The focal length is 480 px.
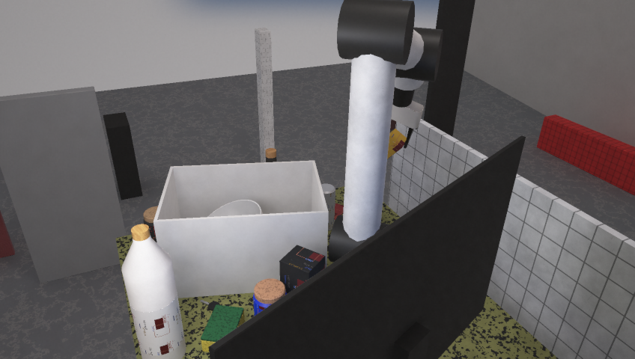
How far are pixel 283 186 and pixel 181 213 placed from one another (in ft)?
0.952

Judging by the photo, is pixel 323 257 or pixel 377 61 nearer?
pixel 377 61

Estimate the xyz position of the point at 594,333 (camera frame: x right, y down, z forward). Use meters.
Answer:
(0.611, 0.341, 1.054)

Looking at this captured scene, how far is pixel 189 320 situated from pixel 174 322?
0.489 ft

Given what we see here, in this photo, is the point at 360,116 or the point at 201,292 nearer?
the point at 360,116

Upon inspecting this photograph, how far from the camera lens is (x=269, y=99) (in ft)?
9.580

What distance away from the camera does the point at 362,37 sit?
81.5 cm

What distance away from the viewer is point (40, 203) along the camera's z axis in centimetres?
231.2

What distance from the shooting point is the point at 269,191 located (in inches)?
51.80

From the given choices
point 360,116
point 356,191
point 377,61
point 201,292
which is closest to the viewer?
point 377,61

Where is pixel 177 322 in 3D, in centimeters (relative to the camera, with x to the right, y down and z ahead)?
(-27.5, 28.2, 93.9)

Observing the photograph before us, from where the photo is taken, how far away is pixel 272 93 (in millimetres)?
2908

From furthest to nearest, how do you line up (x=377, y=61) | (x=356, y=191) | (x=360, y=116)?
(x=356, y=191) → (x=360, y=116) → (x=377, y=61)

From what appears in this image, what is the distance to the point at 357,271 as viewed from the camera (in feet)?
1.705

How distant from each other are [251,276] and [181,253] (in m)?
0.171

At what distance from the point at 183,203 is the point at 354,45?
703mm

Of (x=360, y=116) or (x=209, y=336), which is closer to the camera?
(x=360, y=116)

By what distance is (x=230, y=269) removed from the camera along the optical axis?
43.78 inches

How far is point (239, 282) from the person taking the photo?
113.4 centimetres

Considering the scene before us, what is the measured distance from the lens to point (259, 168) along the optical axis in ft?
4.191

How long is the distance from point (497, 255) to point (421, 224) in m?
0.786

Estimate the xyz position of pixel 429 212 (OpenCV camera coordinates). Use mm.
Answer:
(142, 42, 605)

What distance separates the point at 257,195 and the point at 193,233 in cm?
29.5
